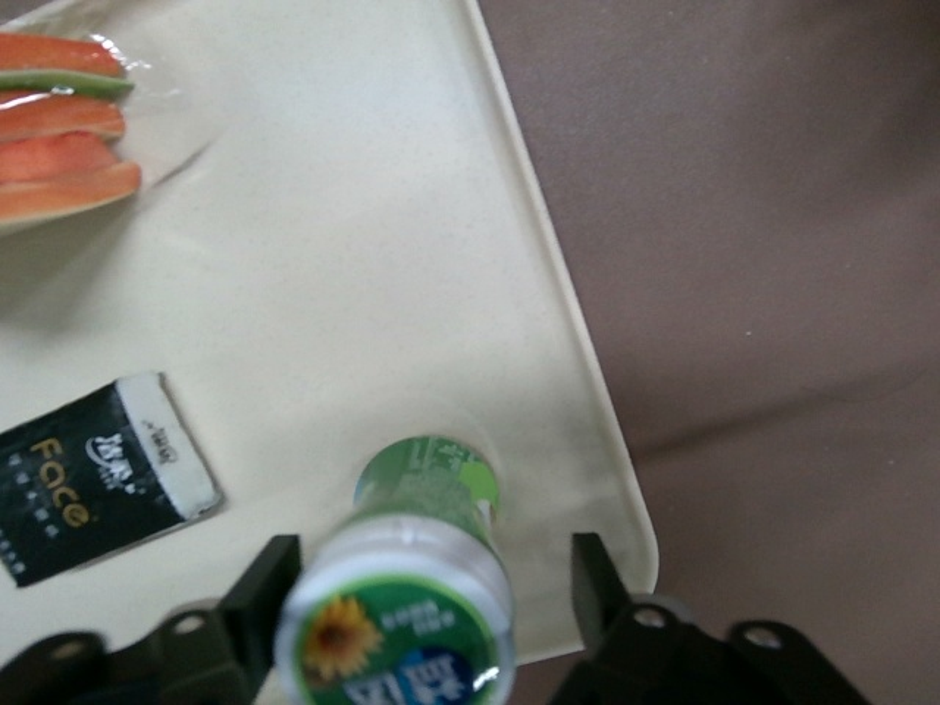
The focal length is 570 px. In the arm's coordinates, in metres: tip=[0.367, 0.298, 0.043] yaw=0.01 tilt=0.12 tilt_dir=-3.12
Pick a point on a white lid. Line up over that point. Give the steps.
White lid: at (395, 635)
Spot straight below the gripper: (441, 547)
Offset right in the picture ≈ -0.003 m
Offset up in the picture ≈ -0.001 m
Picture right, in the arm's axes = (cos(yaw), sin(yaw)) = (cos(0.01), sin(0.01)) = (1.000, 0.010)
Picture up, in the arm's axes = (-sin(yaw), cos(yaw)) = (-0.010, 1.000)
Move = offset right · picture right + offset up · picture up = -0.003 · (1.000, 0.010) + (-0.001) · (-0.010, 1.000) = (-0.003, -0.001) m
Goal = tip + move = (0.367, 0.298) + (-0.003, -0.001) = (0.364, 0.297) m
Distance to move = √((-0.003)² + (-0.001)²) = 0.003 m
Lined up before moving (within 0.02 m)? 0.003 < 0.02, so yes
